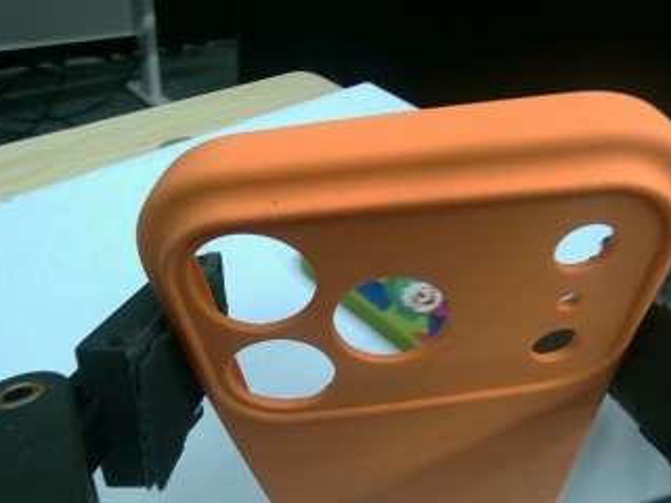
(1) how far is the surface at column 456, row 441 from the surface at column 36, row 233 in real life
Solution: Straight-line distance, the surface at column 36, row 233 to the surface at column 456, row 441: 0.291 m.
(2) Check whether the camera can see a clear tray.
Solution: nope
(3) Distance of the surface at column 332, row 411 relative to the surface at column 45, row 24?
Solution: The distance separating the surface at column 45, row 24 and the surface at column 332, row 411 is roughly 1.785 m.
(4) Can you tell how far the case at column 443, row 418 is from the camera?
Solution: Looking through the camera, the case at column 443, row 418 is about 0.082 m away.
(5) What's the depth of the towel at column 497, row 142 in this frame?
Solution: I don't see the towel anywhere in the frame.
